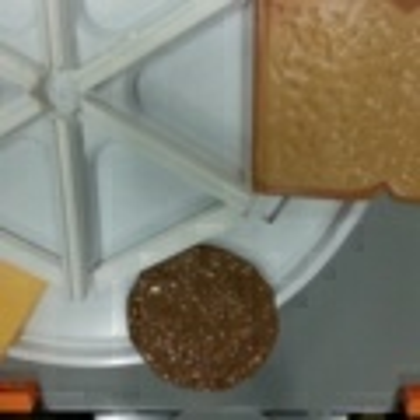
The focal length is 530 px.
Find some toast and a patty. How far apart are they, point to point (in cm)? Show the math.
Toast: pixel (337, 82), depth: about 20.1 cm
Patty: pixel (204, 320), depth: about 25.4 cm
Gap across the image: about 11.3 cm
Depth gap = 25.4 - 20.1 = 5.3 cm
Distance = sqrt(gap across the image^2 + depth gap^2) = sqrt(11.3^2 + 5.3^2) = 12.5 cm
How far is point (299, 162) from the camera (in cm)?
21.6
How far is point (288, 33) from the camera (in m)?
0.20
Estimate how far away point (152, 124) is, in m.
0.22
